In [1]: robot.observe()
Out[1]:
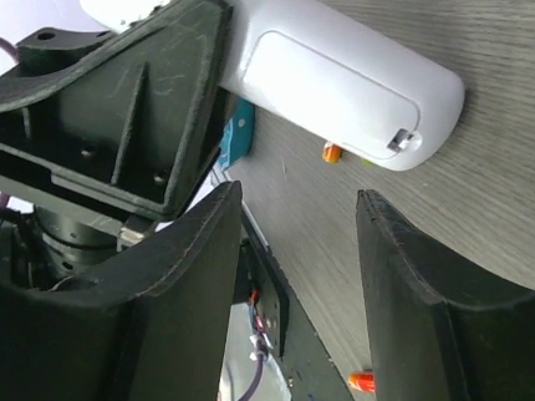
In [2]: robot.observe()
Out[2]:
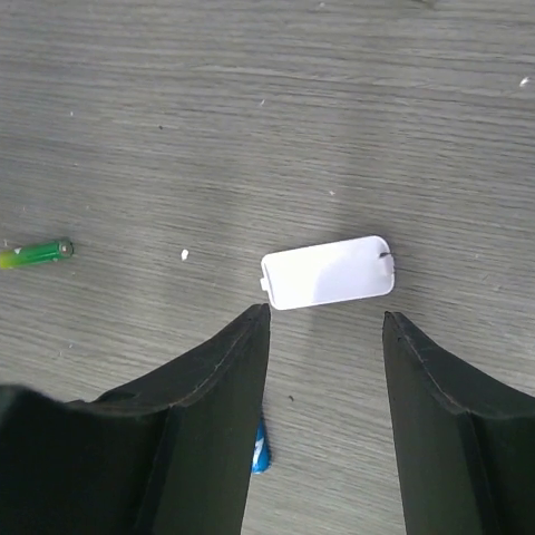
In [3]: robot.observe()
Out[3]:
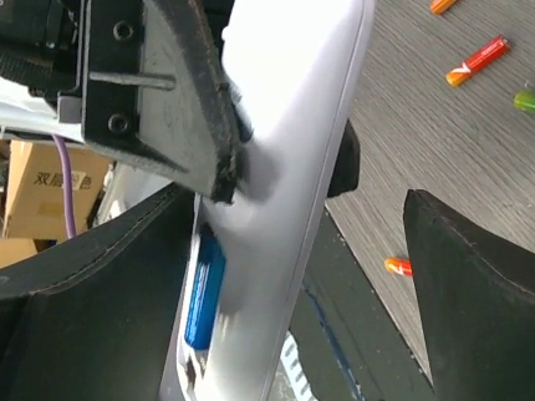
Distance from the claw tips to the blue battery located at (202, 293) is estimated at 1.6 inches.
